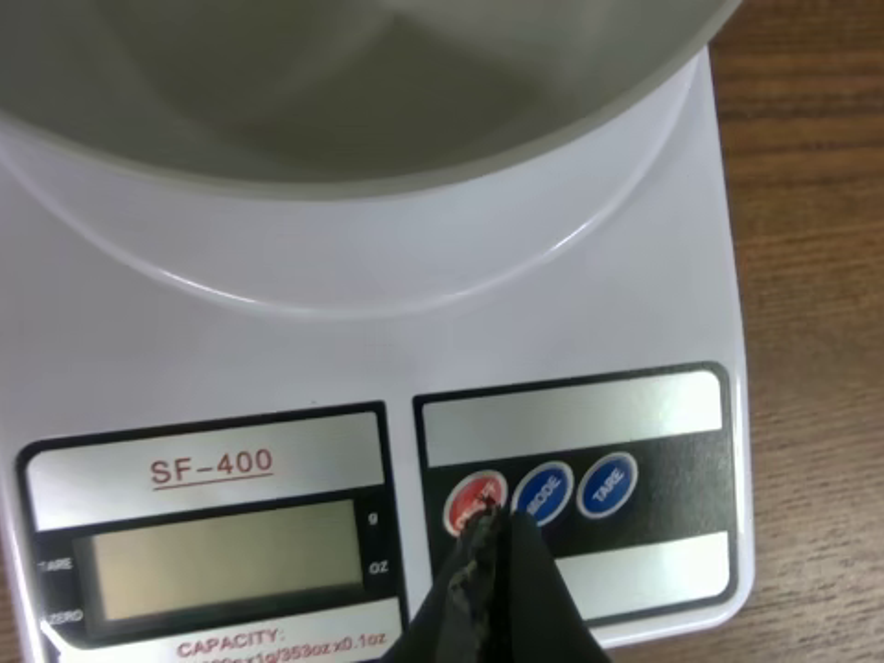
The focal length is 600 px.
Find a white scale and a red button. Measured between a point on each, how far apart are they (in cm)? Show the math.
White scale: pixel (288, 371), depth ≈ 11.8 cm
Red button: pixel (481, 488), depth ≈ 12.6 cm
Gap in the image plane ≈ 4.6 cm
Depth gap = 12.6 - 11.8 = 0.8 cm
Total distance = sqrt(gap in the image plane^2 + depth gap^2) = sqrt(4.6^2 + 0.8^2) = 4.7 cm
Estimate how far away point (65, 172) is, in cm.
10.0
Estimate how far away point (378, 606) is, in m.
0.124
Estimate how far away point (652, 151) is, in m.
0.117
